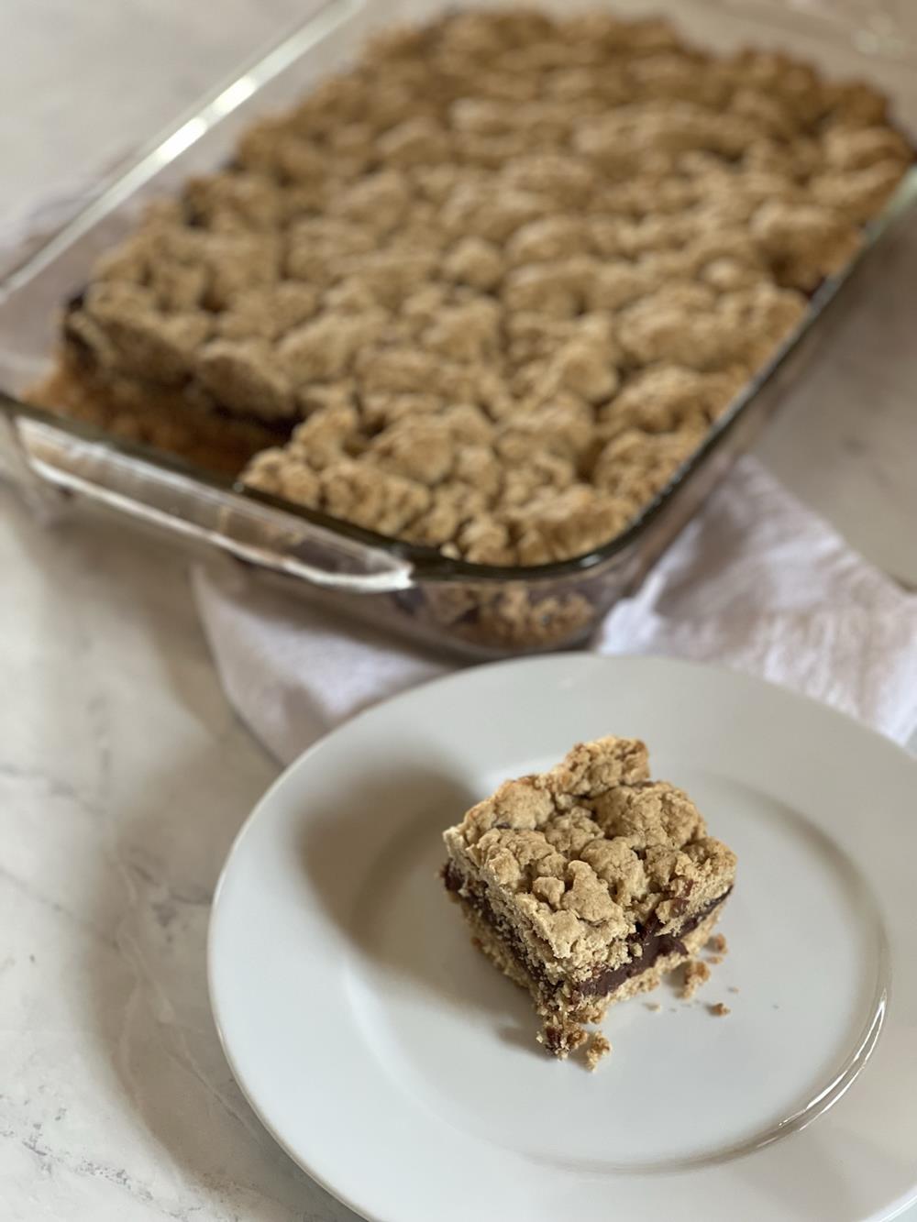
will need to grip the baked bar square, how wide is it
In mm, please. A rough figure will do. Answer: 67
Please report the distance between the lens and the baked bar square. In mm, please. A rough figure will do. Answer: 621
